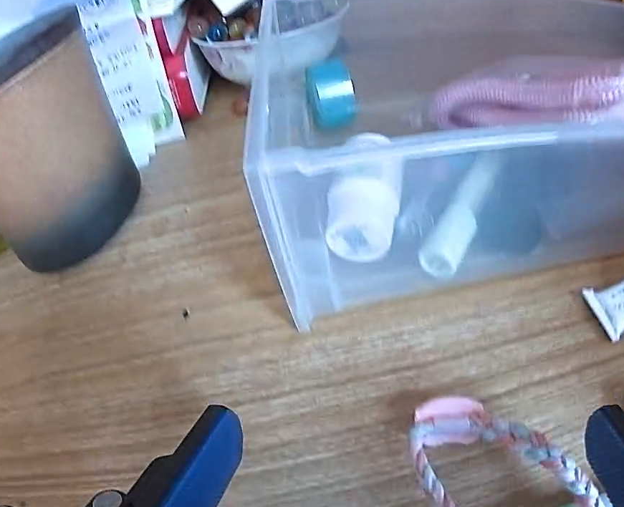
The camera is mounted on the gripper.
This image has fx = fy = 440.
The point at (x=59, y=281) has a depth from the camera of 20.7 cm.
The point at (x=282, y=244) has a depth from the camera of 12.9 cm.
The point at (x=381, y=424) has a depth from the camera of 13.6 cm.
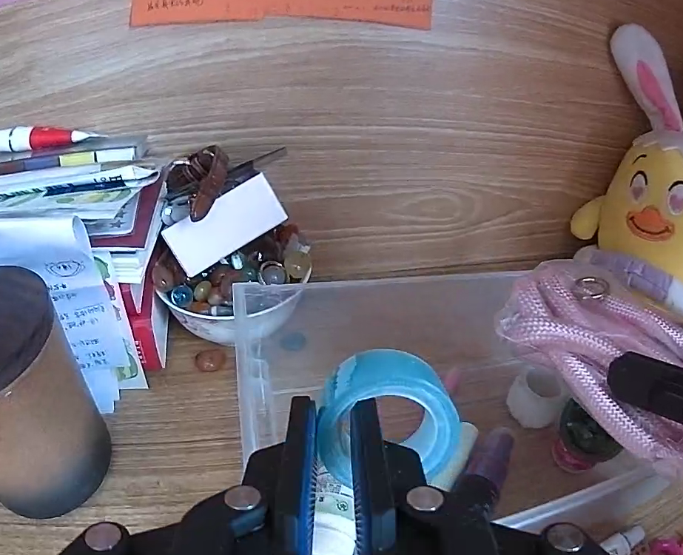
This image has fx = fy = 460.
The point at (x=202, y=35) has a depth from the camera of 26.0 cm.
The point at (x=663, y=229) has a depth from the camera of 30.4 cm.
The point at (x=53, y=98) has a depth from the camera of 25.1 cm.
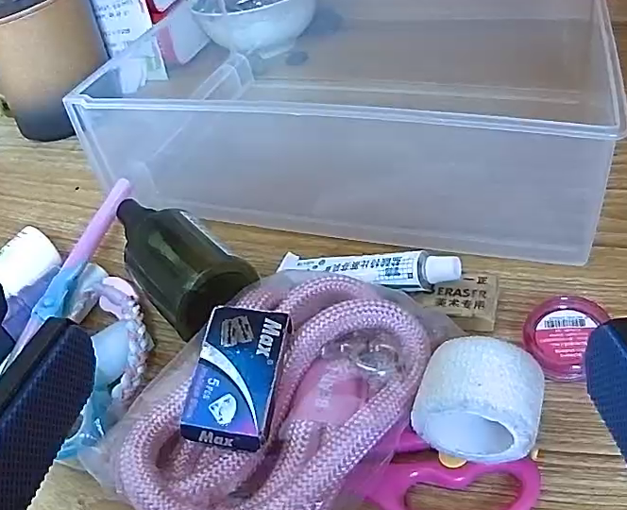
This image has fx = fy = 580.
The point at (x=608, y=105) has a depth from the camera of 20.4 cm.
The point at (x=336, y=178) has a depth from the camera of 24.5 cm.
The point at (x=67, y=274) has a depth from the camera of 24.7 cm.
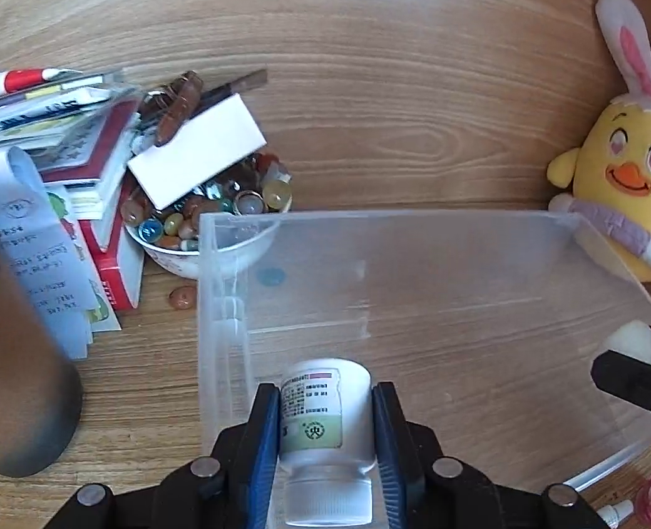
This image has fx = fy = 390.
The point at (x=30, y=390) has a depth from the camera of 12.6 cm.
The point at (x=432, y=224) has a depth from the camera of 20.8 cm.
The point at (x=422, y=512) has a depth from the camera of 6.3 cm.
